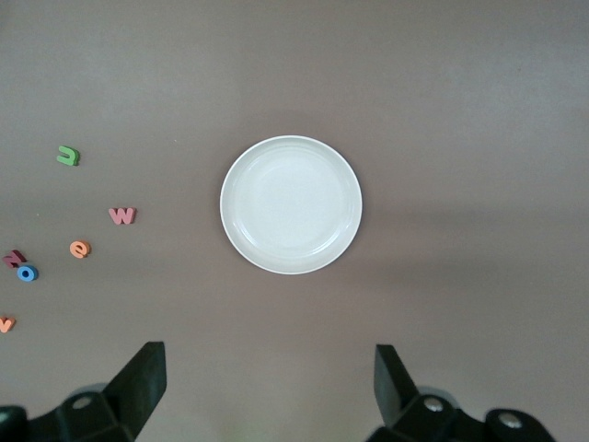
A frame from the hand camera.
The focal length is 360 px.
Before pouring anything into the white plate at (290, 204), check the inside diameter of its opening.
19 centimetres
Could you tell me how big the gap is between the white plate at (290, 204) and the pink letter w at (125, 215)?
13 centimetres
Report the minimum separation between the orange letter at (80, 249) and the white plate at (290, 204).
21 centimetres
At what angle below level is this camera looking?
76 degrees
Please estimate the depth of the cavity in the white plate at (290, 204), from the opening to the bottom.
2 centimetres
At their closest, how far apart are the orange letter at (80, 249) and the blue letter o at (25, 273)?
7 centimetres
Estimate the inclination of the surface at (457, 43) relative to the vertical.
90 degrees
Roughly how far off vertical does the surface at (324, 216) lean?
87 degrees
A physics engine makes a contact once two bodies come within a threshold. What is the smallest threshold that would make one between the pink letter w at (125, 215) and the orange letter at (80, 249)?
6 centimetres
